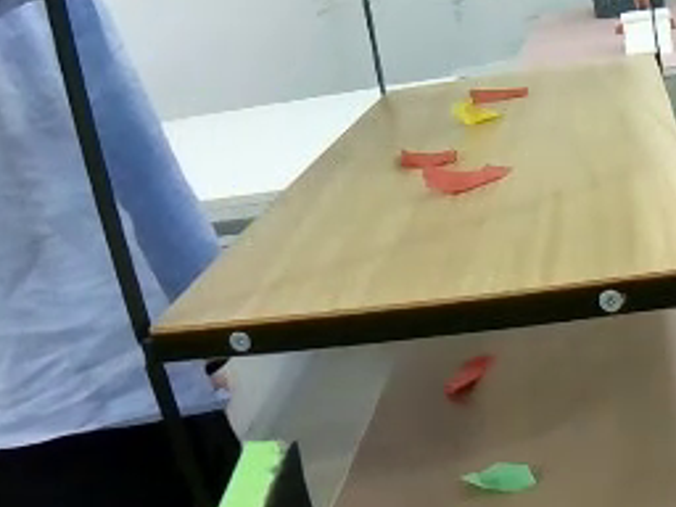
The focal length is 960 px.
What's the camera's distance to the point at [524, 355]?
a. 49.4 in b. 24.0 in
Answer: b
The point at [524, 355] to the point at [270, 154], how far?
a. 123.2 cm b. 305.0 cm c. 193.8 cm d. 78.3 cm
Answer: d
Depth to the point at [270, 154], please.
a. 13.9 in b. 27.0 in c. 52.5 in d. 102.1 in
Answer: c
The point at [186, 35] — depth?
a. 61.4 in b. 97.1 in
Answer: b
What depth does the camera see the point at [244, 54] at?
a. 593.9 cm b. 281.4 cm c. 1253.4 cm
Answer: b
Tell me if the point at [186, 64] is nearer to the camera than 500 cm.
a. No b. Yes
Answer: b
